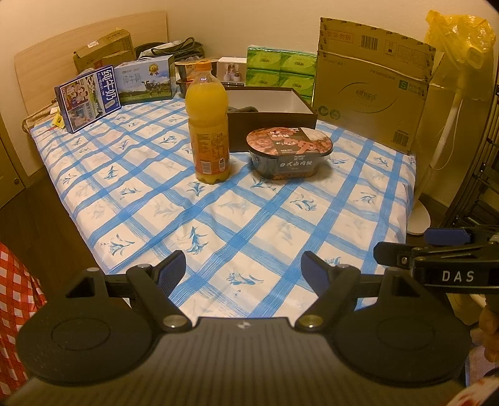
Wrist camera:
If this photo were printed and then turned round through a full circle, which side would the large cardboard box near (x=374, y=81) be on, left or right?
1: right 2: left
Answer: 1
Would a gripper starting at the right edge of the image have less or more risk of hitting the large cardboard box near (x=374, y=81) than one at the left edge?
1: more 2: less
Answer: 1
